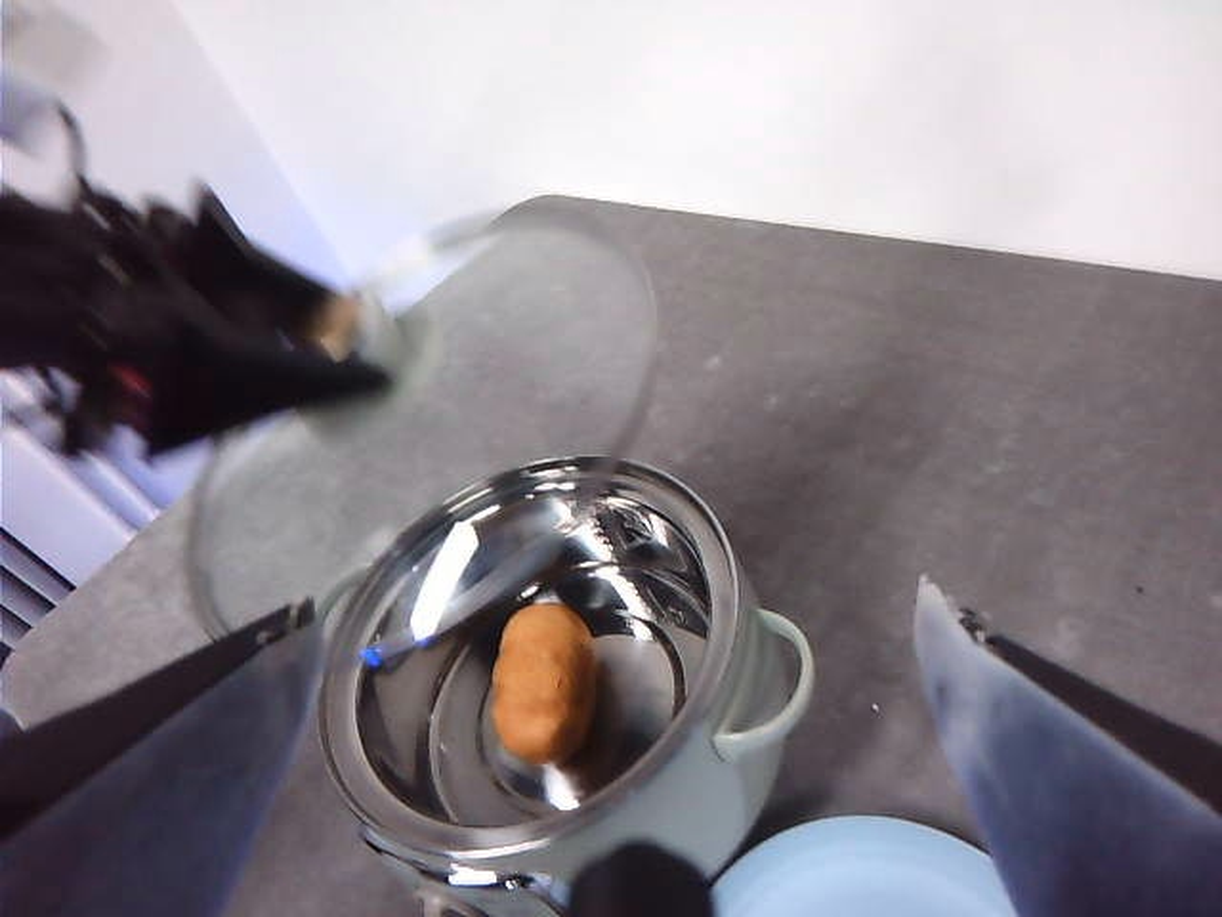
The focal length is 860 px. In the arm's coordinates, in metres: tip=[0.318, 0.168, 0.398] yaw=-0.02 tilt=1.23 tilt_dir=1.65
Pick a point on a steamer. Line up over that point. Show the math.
Steamer: at (736, 717)
Where the gripper would land: below the picture
Gap right in the picture ≈ -0.012 m
Gap up in the picture ≈ 0.139 m
Picture right, in the arm's axes = (cos(yaw), sin(yaw)) = (cos(-0.02), sin(-0.02)) = (1.000, -0.020)
Picture up, in the arm's axes = (-sin(yaw), cos(yaw)) = (0.020, 1.000)
Move = gap right · picture right + gap up · picture up = -0.012 · (1.000, -0.020) + 0.139 · (0.020, 1.000) = (-0.009, 0.139) m
Goal = tip + move = (0.318, 0.168) + (-0.009, 0.139) = (0.309, 0.307) m
Length of the move = √((-0.009)² + 0.139²) = 0.139 m
Lined up before the move (within 0.02 m)? 0.139 ≥ 0.02, so no
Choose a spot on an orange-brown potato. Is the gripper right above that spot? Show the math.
Orange-brown potato: at (545, 677)
Where the gripper would land: below the picture
Gap right in the picture ≈ -0.114 m
Gap up in the picture ≈ 0.187 m
Picture right, in the arm's axes = (cos(yaw), sin(yaw)) = (cos(-0.02), sin(-0.02)) = (1.000, -0.020)
Picture up, in the arm's axes = (-sin(yaw), cos(yaw)) = (0.020, 1.000)
Move = gap right · picture right + gap up · picture up = -0.114 · (1.000, -0.020) + 0.187 · (0.020, 1.000) = (-0.110, 0.189) m
Goal = tip + move = (0.318, 0.168) + (-0.110, 0.189) = (0.208, 0.357) m
Length of the move = √((-0.110)² + 0.189²) = 0.219 m
Lined up (within 0.02 m)? 0.219 ≥ 0.02, so no
